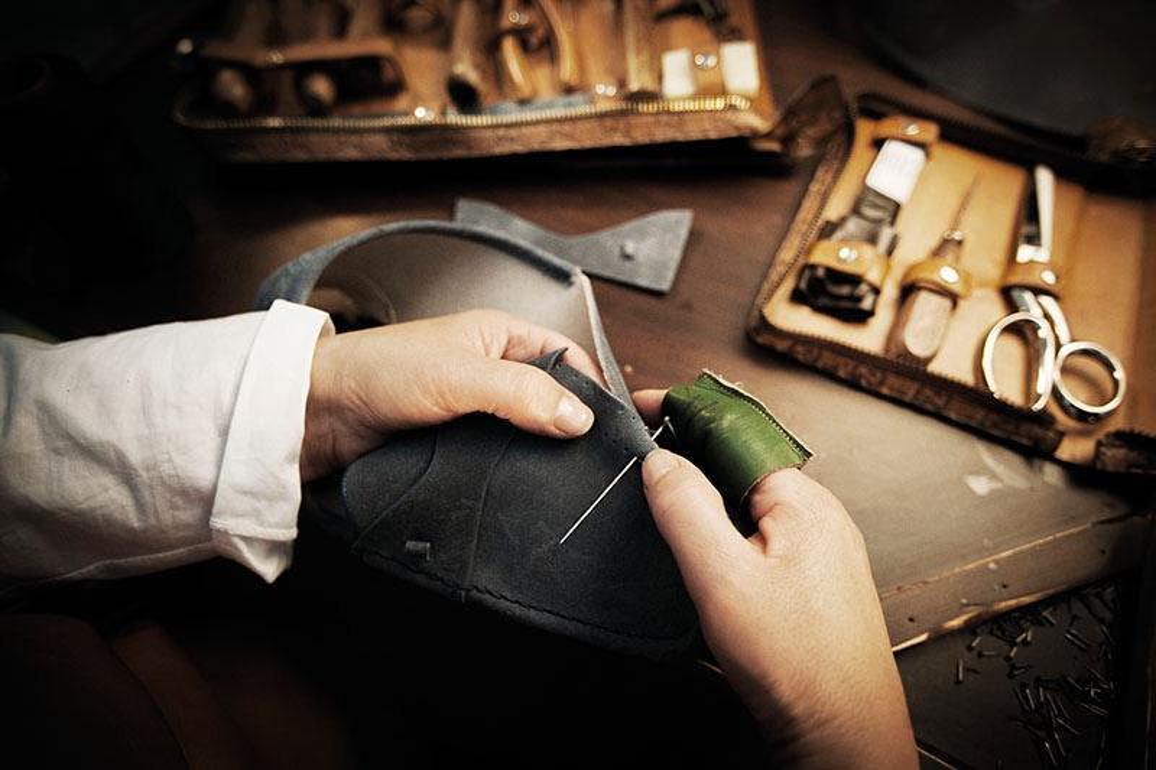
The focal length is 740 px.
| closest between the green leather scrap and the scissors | the green leather scrap |
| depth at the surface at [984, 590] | 403 millimetres |
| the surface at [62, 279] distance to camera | 538 millimetres |
